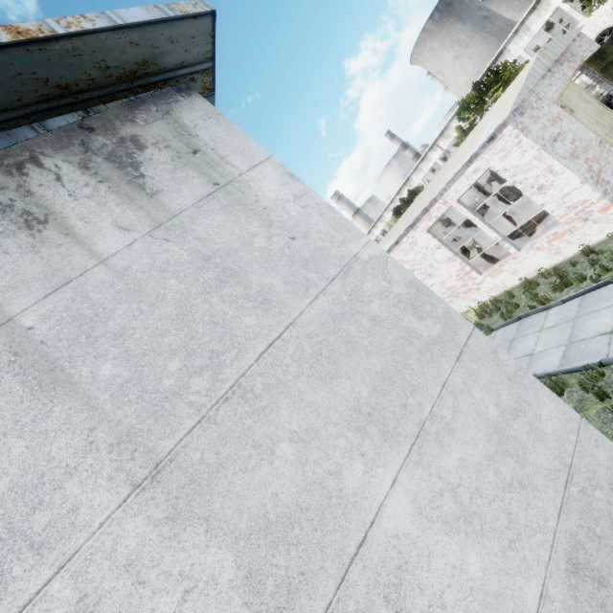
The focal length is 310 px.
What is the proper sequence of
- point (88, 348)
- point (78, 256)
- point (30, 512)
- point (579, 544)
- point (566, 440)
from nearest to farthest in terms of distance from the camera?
1. point (30, 512)
2. point (88, 348)
3. point (78, 256)
4. point (579, 544)
5. point (566, 440)

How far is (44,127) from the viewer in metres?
2.68

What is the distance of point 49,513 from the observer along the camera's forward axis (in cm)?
172

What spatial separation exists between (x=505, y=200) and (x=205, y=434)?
26.5 meters

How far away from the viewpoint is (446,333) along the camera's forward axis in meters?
2.96

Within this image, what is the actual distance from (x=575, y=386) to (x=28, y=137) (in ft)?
32.0

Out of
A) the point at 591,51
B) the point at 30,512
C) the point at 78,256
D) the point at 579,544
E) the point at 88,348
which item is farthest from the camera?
the point at 591,51

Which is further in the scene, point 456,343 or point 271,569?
point 456,343

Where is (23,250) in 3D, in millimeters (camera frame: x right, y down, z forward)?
(-2062, -408, 2232)

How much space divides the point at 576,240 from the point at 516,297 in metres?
2.63

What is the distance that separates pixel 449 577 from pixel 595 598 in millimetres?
1276

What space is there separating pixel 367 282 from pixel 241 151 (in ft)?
6.15

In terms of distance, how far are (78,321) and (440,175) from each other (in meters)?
17.2

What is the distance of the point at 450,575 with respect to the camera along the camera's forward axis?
2.14 metres

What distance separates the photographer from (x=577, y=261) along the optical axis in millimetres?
10148

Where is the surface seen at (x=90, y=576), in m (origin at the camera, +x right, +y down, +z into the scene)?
(-1.17, 1.47, 1.67)

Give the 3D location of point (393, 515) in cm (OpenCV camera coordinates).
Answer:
(62, 150, 219)

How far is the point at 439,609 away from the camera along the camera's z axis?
80.3 inches

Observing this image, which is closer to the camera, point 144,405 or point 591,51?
point 144,405

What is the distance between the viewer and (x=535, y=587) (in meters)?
2.26

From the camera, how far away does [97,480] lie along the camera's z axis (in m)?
1.83

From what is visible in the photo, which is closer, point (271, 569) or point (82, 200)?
point (271, 569)

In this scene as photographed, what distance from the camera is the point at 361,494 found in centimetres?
219
